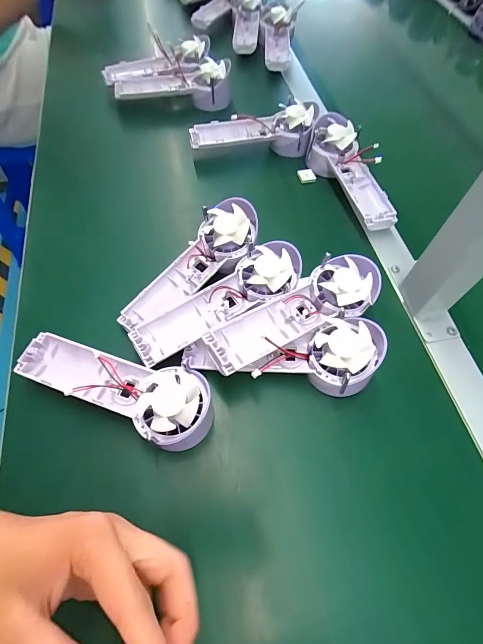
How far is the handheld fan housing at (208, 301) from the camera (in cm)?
32.1
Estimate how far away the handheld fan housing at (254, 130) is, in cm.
48.2
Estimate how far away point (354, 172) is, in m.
0.412
